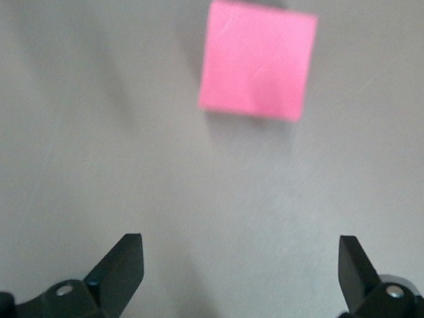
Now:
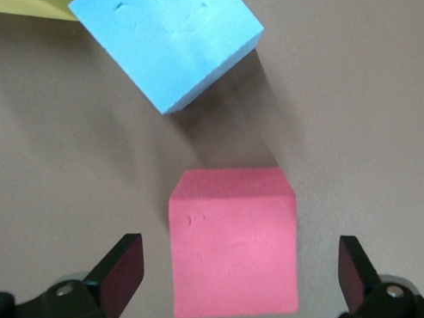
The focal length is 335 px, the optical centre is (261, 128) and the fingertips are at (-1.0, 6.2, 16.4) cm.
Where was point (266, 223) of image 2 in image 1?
[289, 35]
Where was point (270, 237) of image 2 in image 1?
[290, 48]
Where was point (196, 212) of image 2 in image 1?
[231, 17]
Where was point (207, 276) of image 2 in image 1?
[233, 70]
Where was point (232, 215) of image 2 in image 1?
[262, 23]
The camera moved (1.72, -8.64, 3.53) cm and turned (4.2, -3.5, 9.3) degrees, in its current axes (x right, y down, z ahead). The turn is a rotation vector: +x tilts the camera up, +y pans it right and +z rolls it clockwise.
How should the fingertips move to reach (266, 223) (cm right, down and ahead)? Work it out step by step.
Same point in image 1: (289, 35)
Lens distortion: small
With the camera's turn undone = (289, 35) rotated by (-4.2, 3.5, -9.3) degrees = (296, 56)
Parallax in y = 56 − 223 = -167 px
Pixels from centre = 56 − 128 = -72 px
Depth = (focal length × move down − pixels from centre × move ahead) ÷ parallax = (335 × (-8.64) − (-72) × 3.53) ÷ (-167) = (-2894.4 − (-254.16)) ÷ (-167) = -2640.24 ÷ (-167) = 15.8 cm
Right of the camera = (x − centre x) × depth ÷ focal length = (266 − 261) × 15.8 ÷ 335 = 0.2 cm
Down from the camera = (y − centre y) × depth ÷ focal length = (223 − 128) × 15.8 ÷ 335 = 4.5 cm
Offset = (right, down, depth) − fingertips = (0.2, 4.5, 15.8) − (-1.0, 6.2, 16.4) = (1.2, -1.7, -0.6) cm
Between the fingers? maybe
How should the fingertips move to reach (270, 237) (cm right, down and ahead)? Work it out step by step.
Same point in image 1: (290, 48)
Lens distortion: small
With the camera's turn undone = (290, 48) rotated by (-4.2, 3.5, -9.3) degrees = (299, 68)
Parallax in y = 68 − 237 = -169 px
Pixels from centre = 68 − 128 = -60 px
Depth = (focal length × move down − pixels from centre × move ahead) ÷ parallax = (335 × (-8.64) − (-60) × 3.53) ÷ (-169) = (-2894.4 − (-211.8)) ÷ (-169) = -2682.6 ÷ (-169) = 15.9 cm
Right of the camera = (x − centre x) × depth ÷ focal length = (270 − 261) × 15.9 ÷ 335 = 0.4 cm
Down from the camera = (y − centre y) × depth ÷ focal length = (237 − 128) × 15.9 ÷ 335 = 5.2 cm
Offset = (right, down, depth) − fingertips = (0.4, 5.2, 15.9) − (-1.0, 6.2, 16.4) = (1.4, -1.0, -0.5) cm
Between the fingers? maybe
